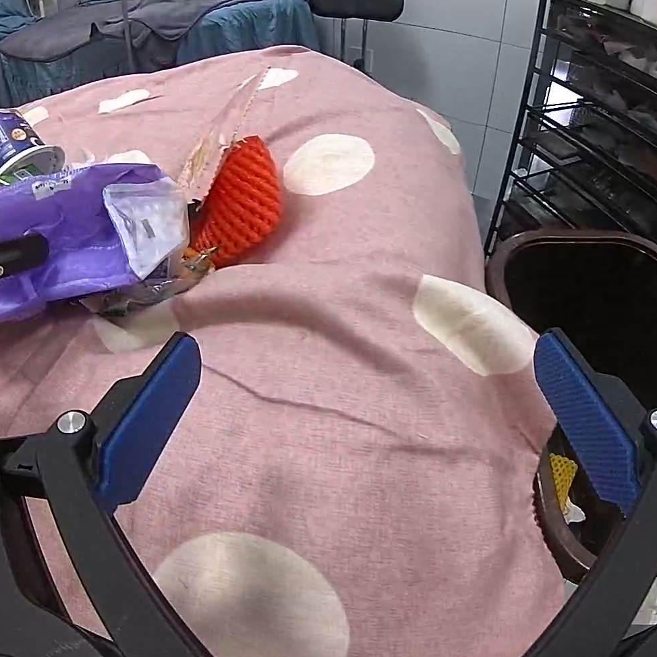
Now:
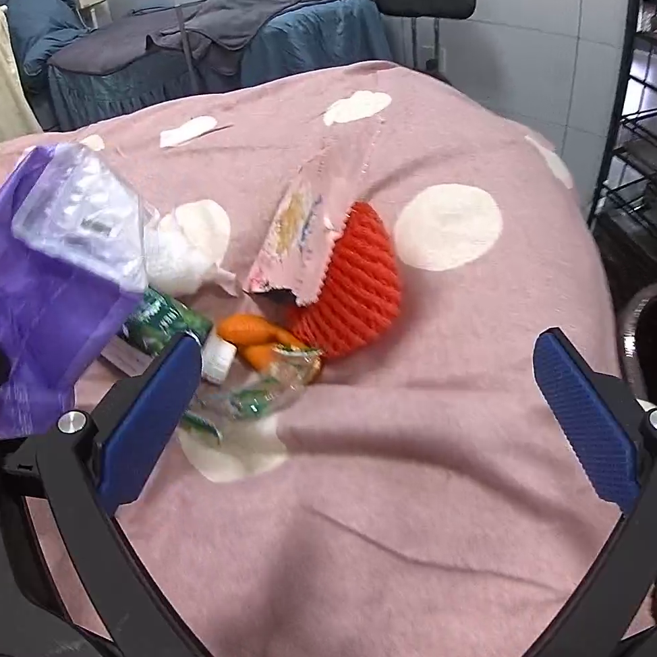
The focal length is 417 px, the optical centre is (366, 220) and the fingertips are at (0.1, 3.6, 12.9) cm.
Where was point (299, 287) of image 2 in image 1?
[196, 192]
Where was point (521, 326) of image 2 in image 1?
[377, 231]
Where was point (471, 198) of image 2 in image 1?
[351, 144]
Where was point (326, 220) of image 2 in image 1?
[221, 141]
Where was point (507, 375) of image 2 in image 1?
[360, 261]
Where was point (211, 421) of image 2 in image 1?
[122, 307]
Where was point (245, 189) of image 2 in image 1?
[167, 142]
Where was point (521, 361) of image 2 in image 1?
[371, 252]
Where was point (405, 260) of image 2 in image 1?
[289, 188]
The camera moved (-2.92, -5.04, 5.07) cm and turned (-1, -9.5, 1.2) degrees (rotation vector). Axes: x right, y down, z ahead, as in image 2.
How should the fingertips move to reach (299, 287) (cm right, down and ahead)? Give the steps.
Match in image 1: (196, 192)
Lens distortion: small
Corrected for the turn = (196, 192) rotated by (1, 9.5, -1.2) degrees = (271, 189)
Disparity in y = 189 - 287 = -98 px
Pixels from centre = 189 - 220 = -31 px
Depth = (focal length * move down - pixels from centre * move ahead) / disparity = (417 * (-5.04) - (-31) * 5.07) / (-98) = (-2101.68 - (-157.17)) / (-98) = -1944.51 / (-98) = 19.8 cm
Right of the camera = (x - centre x) * depth / focal length = (299 - 366) * 19.8 / 417 = -3.2 cm
Down from the camera = (y - centre y) * depth / focal length = (287 - 220) * 19.8 / 417 = 3.2 cm
Offset = (right, down, depth) - fingertips = (-3.2, 3.2, 19.8) - (0.1, 3.6, 12.9) = (-3.3, -0.4, 6.9) cm
Would the fingertips close on that exact spot? no
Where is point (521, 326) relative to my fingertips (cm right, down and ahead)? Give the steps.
Match in image 1: (377, 231)
Lens distortion: too large to triangulate
Estimated depth ≈ 19.2 cm
Right of the camera ≈ 7.7 cm
Down from the camera ≈ 5.3 cm
Offset = (right, down, depth) - fingertips = (7.7, 5.3, 19.2) - (0.1, 3.6, 12.9) = (7.6, 1.7, 6.3) cm
Would the fingertips close on that exact spot? no
